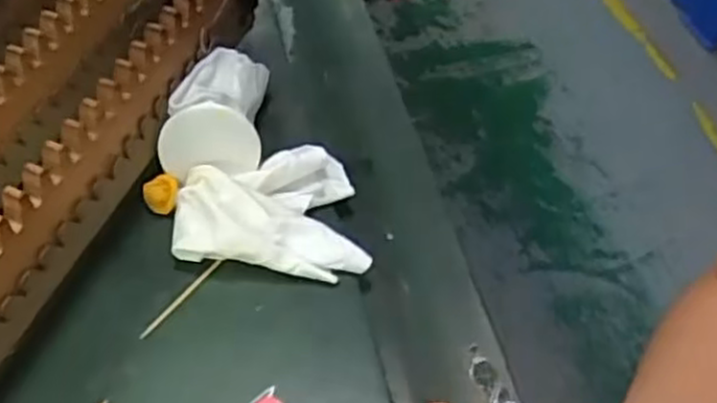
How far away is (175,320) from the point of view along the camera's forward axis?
36.1cm

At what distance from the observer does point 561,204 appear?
4.517ft

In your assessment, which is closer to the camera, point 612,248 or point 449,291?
point 449,291

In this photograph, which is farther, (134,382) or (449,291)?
(449,291)

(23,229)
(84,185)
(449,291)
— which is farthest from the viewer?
(449,291)

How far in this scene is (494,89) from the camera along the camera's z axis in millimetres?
1509

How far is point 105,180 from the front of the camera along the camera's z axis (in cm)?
36.2

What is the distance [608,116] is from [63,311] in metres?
1.303

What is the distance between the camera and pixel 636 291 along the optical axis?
1.280 meters

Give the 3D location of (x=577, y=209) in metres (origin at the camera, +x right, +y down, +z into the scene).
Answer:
(0.374, 0.015, 1.374)

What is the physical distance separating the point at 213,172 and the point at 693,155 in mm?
1250

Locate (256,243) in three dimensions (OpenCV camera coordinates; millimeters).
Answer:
(-50, 20, 368)

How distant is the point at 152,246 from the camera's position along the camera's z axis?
38.6cm

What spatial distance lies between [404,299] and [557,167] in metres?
1.079

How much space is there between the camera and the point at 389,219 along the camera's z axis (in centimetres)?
42.1

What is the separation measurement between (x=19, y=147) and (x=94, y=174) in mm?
50

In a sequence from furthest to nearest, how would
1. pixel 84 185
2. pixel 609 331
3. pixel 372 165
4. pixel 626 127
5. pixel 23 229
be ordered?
pixel 626 127, pixel 609 331, pixel 372 165, pixel 84 185, pixel 23 229

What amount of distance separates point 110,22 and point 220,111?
9.0 centimetres

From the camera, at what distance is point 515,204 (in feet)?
4.493

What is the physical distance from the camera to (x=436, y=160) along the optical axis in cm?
139.3

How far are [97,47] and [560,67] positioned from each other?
1.302 meters

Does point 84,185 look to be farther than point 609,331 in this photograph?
No

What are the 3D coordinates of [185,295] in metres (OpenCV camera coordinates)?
(-0.086, 0.046, 0.367)
